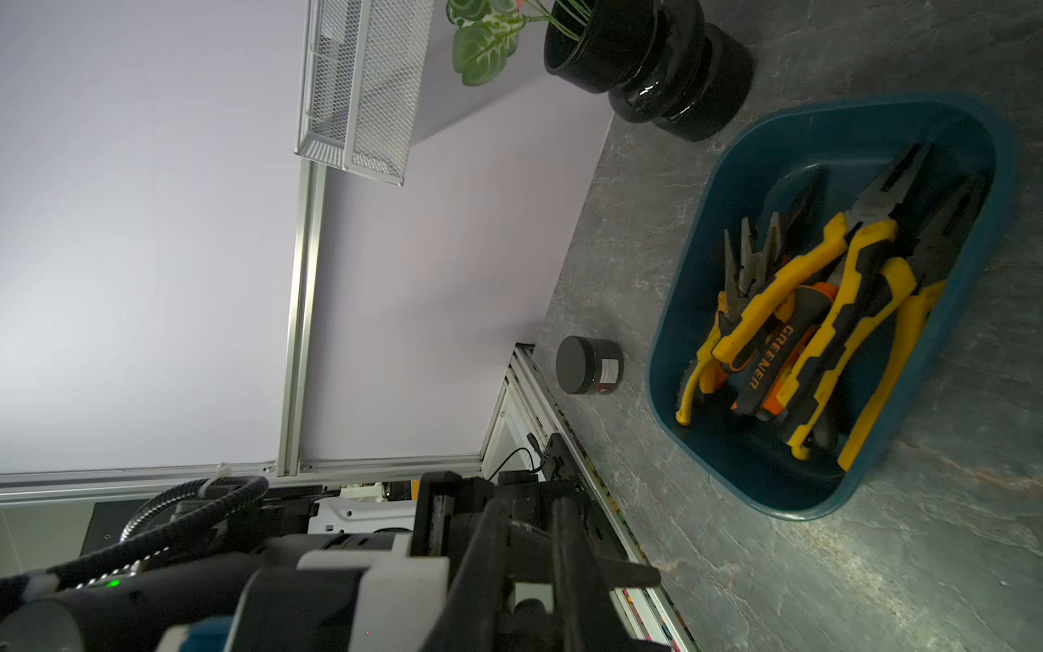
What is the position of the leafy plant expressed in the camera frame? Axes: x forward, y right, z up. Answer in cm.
(32.7, -3.0, 23.0)
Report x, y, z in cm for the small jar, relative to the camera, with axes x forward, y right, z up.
(43.4, 7.7, -5.3)
